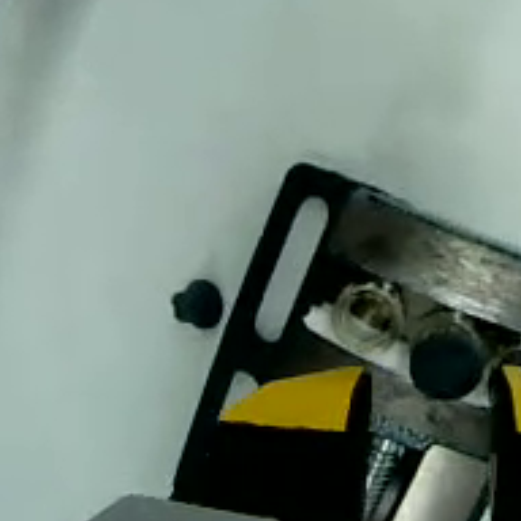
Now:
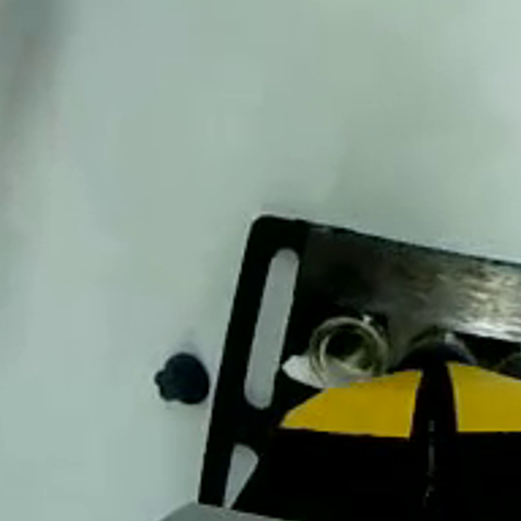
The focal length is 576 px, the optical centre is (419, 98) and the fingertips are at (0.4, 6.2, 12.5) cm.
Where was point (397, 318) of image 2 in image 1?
[415, 292]
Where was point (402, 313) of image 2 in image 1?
[421, 288]
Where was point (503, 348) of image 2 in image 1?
[505, 336]
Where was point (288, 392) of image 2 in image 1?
[297, 334]
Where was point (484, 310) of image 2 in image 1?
[495, 298]
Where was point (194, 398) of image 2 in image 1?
[207, 323]
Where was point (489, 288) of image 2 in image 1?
[504, 279]
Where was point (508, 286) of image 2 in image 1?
out of view
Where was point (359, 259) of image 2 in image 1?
[392, 232]
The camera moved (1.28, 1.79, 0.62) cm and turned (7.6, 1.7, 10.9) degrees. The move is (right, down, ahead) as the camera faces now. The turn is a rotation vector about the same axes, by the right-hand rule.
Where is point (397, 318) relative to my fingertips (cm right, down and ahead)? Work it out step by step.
Match in image 1: (415, 292)
Lens distortion: large, but it mostly cancels out here
Without the rotation = (415, 292) rotated by (-7.6, -1.7, -10.9) degrees = (444, 380)
Parallax in y = 380 - 318 = 62 px
Pixels from centre = 380 - 98 = 282 px
Depth = (focal length · move down - pixels from centre · move ahead) / parallax = (576 · 1.79 - 282 · 0.62) / 62 = (1031.04 - 174.84) / 62 = 856.2 / 62 = 13.8 cm
Right of the camera ≈ -0.5 cm
Down from the camera ≈ 5.6 cm
From the fingertips = (right, down, depth) - fingertips = (-0.5, 5.6, 13.8) - (0.4, 6.2, 12.5) = (-0.9, -0.6, 1.3) cm
Is that point where the fingertips would close? maybe
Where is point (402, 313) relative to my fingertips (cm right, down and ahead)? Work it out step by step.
Match in image 1: (421, 288)
Lens distortion: large, but it mostly cancels out here
Without the rotation = (421, 288) rotated by (-7.6, -1.7, -10.9) degrees = (449, 374)
Parallax in y = 374 - 313 = 61 px
Pixels from centre = 374 - 98 = 276 px
Depth = (focal length · move down - pixels from centre · move ahead) / parallax = (576 · 1.79 - 276 · 0.62) / 61 = (1031.04 - 171.12) / 61 = 859.92 / 61 = 14.1 cm
Right of the camera ≈ -0.4 cm
Down from the camera ≈ 5.5 cm
From the fingertips = (right, down, depth) - fingertips = (-0.4, 5.5, 14.1) - (0.4, 6.2, 12.5) = (-0.8, -0.7, 1.6) cm
Is that point where the fingertips would close? no
